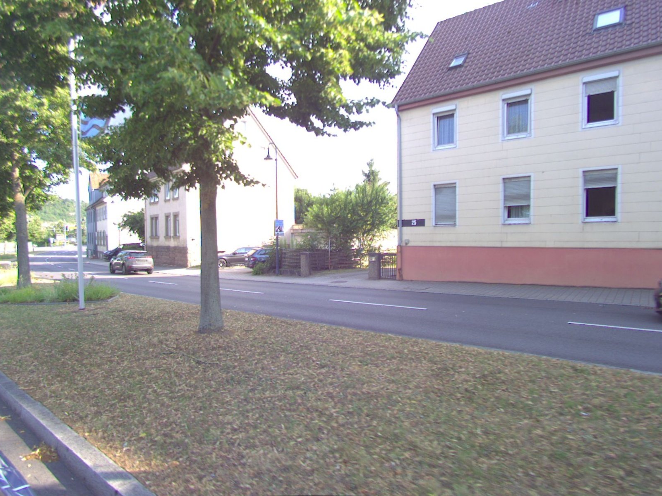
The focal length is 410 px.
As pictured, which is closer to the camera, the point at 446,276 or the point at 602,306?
the point at 602,306

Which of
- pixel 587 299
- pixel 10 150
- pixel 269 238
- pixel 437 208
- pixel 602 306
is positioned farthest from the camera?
pixel 269 238

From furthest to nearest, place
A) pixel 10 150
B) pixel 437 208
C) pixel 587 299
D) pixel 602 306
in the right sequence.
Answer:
1. pixel 437 208
2. pixel 10 150
3. pixel 587 299
4. pixel 602 306

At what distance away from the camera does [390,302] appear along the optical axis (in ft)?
37.7

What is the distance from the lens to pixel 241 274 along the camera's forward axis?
24340mm

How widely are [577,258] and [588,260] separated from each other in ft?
0.98

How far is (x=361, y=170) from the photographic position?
5822 centimetres

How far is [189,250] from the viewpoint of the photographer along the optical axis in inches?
1152

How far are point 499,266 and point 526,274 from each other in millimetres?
899

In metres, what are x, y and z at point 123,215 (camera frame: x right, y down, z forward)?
(-24.58, -3.79, 47.81)

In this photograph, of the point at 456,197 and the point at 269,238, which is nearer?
the point at 456,197

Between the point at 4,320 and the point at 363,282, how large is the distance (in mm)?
12309

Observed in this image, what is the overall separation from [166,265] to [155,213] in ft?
15.8

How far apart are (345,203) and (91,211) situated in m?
46.0

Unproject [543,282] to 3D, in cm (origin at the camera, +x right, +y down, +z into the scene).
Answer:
(703, 111, 1401)

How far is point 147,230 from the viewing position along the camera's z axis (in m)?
35.5

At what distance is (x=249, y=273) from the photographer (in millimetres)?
24863

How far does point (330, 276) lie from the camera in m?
20.4

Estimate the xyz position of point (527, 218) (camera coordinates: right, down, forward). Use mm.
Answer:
(6772, -1008, 14542)

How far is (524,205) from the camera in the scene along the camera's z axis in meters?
14.8

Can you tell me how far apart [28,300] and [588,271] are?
53.7 ft

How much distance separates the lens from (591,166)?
13.2 metres
